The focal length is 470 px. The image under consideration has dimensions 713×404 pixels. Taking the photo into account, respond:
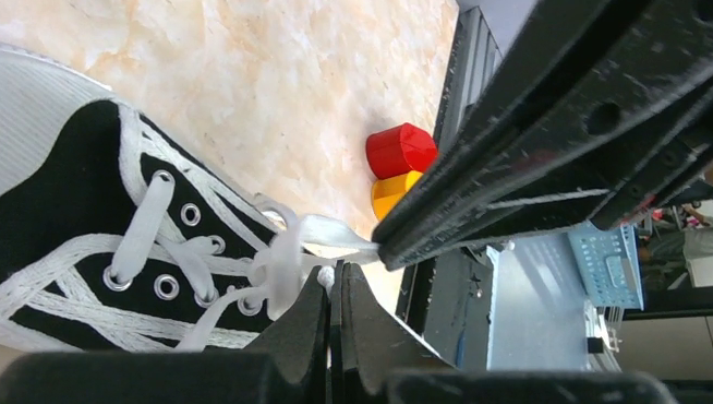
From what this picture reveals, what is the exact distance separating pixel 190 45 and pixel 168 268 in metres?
0.143

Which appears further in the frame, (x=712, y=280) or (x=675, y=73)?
(x=712, y=280)

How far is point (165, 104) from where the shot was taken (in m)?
0.228

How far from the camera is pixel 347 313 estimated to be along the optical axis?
0.101m

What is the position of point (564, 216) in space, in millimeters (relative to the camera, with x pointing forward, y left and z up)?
(177, -77, -6)

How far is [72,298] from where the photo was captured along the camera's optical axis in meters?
0.132

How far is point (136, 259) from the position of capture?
147 millimetres

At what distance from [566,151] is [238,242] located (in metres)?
0.122

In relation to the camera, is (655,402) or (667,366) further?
(667,366)

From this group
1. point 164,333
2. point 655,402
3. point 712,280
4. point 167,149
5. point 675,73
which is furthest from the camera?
point 712,280

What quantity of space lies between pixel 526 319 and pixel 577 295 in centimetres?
28.8

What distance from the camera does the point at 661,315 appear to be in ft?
10.209

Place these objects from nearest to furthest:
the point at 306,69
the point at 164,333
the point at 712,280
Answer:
the point at 164,333
the point at 306,69
the point at 712,280

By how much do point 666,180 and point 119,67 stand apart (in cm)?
22.2

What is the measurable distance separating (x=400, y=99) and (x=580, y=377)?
42.4 cm

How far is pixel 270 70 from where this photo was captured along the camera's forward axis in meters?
0.299

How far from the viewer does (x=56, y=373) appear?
3.1 cm

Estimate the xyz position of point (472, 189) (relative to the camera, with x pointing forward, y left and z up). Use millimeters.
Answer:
(147, -36, 4)

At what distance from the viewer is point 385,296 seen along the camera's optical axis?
35.5 centimetres

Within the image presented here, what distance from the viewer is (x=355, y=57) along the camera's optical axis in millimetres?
390

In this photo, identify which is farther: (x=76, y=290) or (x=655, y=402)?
(x=76, y=290)

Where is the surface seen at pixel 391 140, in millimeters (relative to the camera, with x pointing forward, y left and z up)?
(363, -27, 47)
